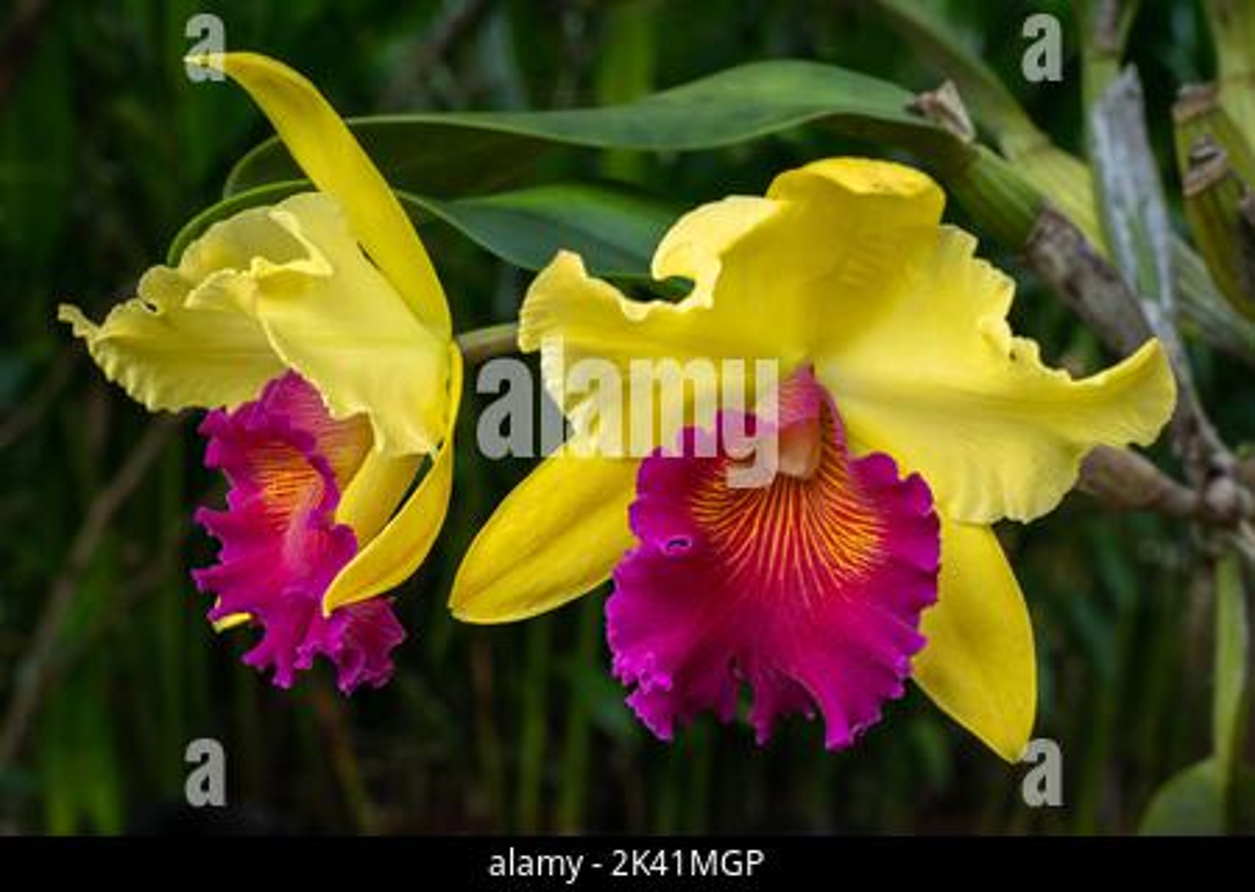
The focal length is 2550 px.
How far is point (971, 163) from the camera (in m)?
0.65
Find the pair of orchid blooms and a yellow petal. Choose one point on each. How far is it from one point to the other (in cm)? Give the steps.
Pair of orchid blooms: pixel (656, 522), depth ≈ 55.9 cm
Yellow petal: pixel (980, 391), depth ≈ 55.6 cm
Difference in the image plane ≈ 7.6 cm
Depth difference = 55.9 − 55.6 = 0.3 cm
Distance = √(difference in the image plane² + depth difference²) = √(7.6² + 0.3²) = 7.6 cm
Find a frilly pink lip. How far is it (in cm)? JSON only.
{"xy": [773, 581], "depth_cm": 57.3}
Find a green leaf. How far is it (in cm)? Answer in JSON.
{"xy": [628, 126], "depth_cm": 62.7}
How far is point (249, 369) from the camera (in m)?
0.61
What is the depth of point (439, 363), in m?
0.57
